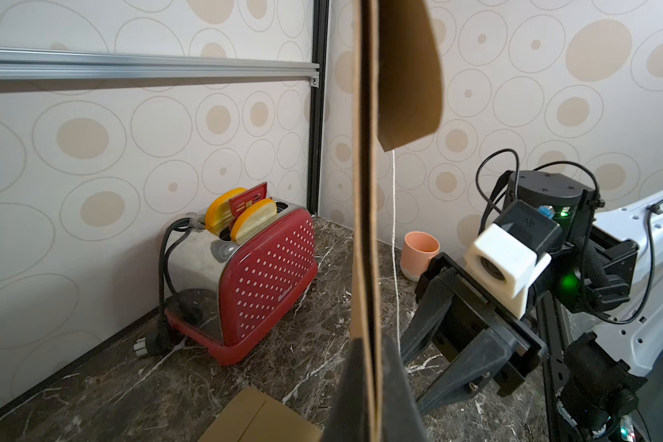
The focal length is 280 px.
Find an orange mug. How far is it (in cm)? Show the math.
Location: (420, 249)
Endpoints: (402, 272), (428, 234)
Size in pixels = √((428 - 402)² + (272 - 234)²) = 46 px
Real size ≈ 11.4 cm
Depth = focal length × real size / size in pixels = 280 × 11.4 / 46 = 69.4 cm
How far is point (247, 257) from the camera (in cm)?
44.1
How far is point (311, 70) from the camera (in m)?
0.79
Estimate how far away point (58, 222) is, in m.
0.41
